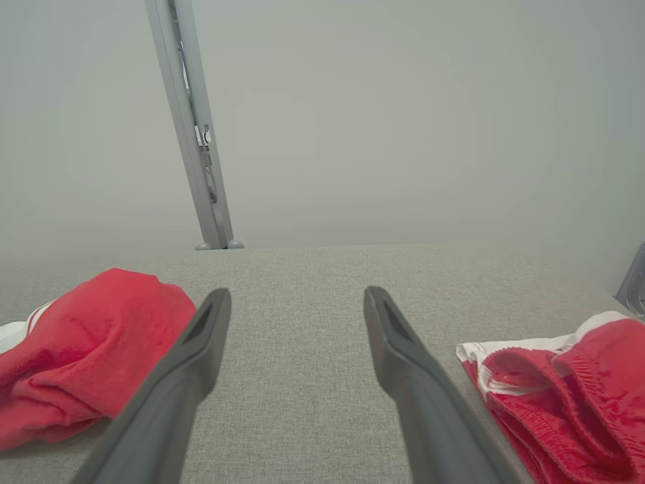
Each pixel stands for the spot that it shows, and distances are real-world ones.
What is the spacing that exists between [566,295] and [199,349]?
421 millimetres

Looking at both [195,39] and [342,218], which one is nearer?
[195,39]

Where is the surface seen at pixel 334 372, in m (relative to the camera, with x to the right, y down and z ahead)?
(0.010, 0.106, 0.264)

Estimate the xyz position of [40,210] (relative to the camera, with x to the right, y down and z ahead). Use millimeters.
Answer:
(-669, -77, 723)

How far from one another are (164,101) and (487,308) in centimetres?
65.1

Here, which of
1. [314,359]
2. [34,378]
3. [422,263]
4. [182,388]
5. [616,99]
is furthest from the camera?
[616,99]

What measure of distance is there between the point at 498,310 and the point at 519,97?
19.10 inches

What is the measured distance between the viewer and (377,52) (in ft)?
2.01

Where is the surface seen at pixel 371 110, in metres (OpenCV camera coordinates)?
(0.090, -0.247, 0.656)

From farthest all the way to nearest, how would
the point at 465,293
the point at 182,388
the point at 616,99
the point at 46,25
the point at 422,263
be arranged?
1. the point at 616,99
2. the point at 46,25
3. the point at 422,263
4. the point at 465,293
5. the point at 182,388

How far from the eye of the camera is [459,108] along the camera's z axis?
656 millimetres

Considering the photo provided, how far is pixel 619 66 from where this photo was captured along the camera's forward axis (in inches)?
24.37

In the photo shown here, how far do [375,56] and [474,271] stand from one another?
1.393 feet

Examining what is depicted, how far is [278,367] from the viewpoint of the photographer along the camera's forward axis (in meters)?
0.27

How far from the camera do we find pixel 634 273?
799 mm

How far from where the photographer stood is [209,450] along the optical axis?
20.5 cm

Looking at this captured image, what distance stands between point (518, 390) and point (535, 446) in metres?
0.04

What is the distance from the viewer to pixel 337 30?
0.60 m

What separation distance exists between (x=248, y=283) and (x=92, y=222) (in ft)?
1.94

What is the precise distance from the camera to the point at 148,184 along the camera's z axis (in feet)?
2.32

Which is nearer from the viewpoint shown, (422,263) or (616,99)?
(422,263)

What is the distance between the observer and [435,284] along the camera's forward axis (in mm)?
384

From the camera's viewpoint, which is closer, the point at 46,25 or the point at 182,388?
the point at 182,388
